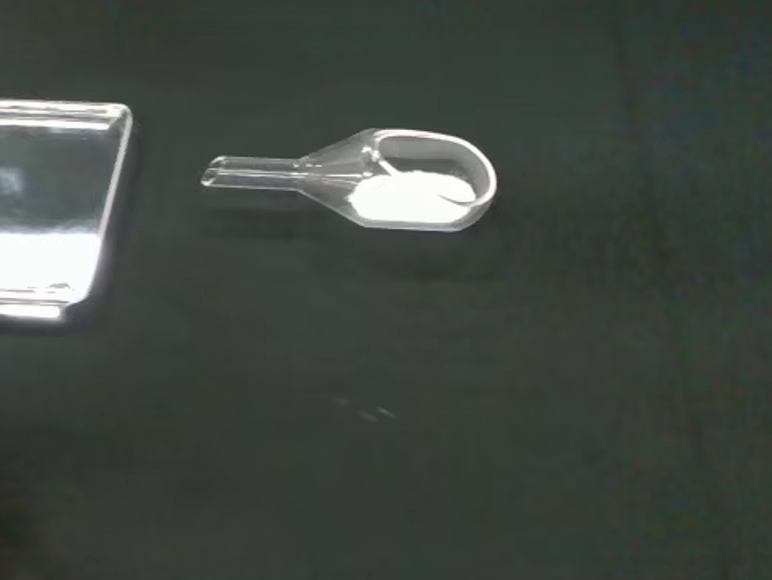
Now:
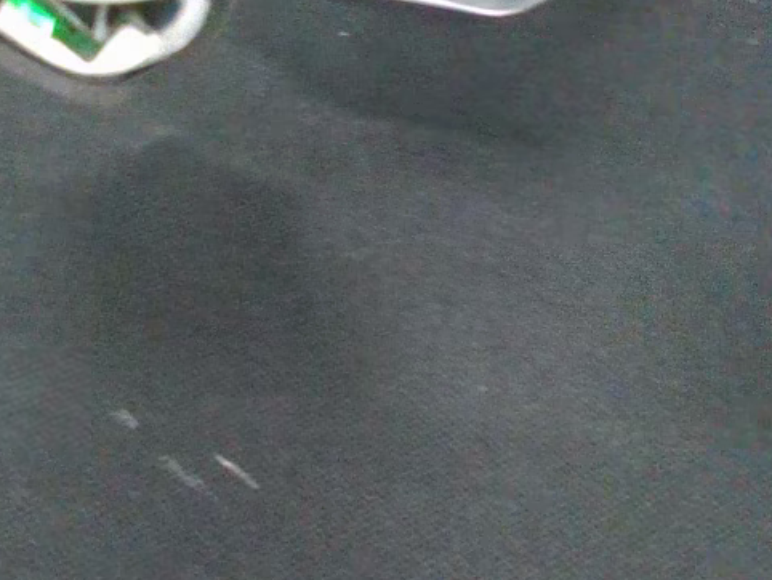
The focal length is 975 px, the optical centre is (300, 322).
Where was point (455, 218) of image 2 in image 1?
[456, 308]
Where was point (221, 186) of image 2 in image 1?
[362, 310]
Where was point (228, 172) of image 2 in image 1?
[363, 304]
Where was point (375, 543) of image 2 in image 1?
[447, 427]
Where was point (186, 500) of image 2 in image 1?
[376, 422]
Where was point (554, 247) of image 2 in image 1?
[496, 314]
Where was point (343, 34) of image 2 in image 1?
[397, 242]
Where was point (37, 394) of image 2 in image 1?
[314, 395]
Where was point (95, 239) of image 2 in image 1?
[319, 337]
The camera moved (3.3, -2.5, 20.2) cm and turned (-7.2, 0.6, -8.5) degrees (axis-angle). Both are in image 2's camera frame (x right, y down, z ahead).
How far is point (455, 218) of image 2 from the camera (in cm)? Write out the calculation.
Match in image 1: (456, 308)
Lens distortion: small
With the camera's turn undone = (456, 308) rotated by (7.2, -0.6, 8.5) degrees = (456, 208)
Parallax in y = 208 - 218 = -10 px
Pixels from centre = 208 - 322 = -114 px
Depth = (focal length × move down - pixels from centre × move ahead) / parallax = (975 × (-2.5) - (-114) × 20.2) / (-10) = (-2437.5 - (-2302.8)) / (-10) = -134.7 / (-10) = 13.5 cm
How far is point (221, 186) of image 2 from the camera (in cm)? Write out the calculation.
Match in image 1: (362, 310)
Lens distortion: small
With the camera's turn undone = (362, 310) rotated by (7.2, -0.6, 8.5) degrees = (363, 196)
Parallax in x = 363 - 221 = 142 px
Pixels from centre = 363 - 300 = 63 px
Depth = (focal length × move right - pixels from centre × move ahead) / parallax = (975 × 3.3 - 63 × 20.2) / 142 = (3217.5 - 1272.6) / 142 = 1944.9 / 142 = 13.7 cm
